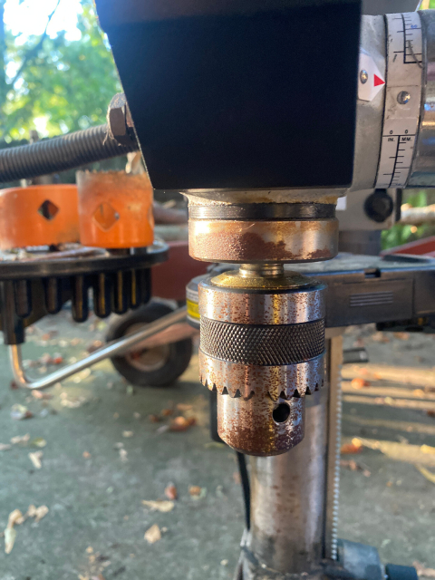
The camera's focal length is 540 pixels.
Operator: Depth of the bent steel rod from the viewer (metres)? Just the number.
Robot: 0.560
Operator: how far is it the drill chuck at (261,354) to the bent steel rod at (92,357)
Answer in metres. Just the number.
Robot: 0.362
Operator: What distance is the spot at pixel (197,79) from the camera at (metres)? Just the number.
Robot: 0.202
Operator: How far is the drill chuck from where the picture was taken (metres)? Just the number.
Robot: 0.232
